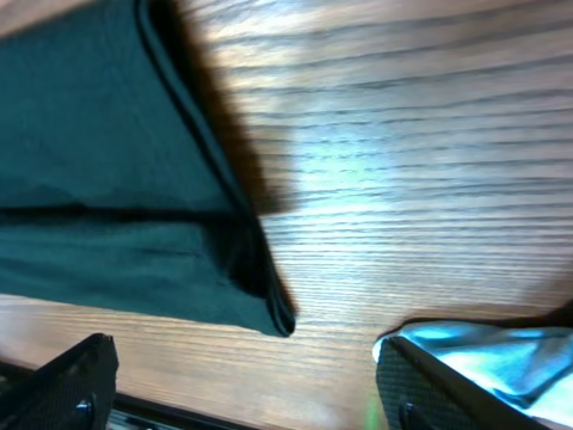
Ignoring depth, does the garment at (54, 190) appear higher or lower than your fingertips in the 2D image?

The garment at (54, 190) is higher in the 2D image.

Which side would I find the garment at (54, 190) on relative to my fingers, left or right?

I'd say left.

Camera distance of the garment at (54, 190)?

Depth: 219 mm.

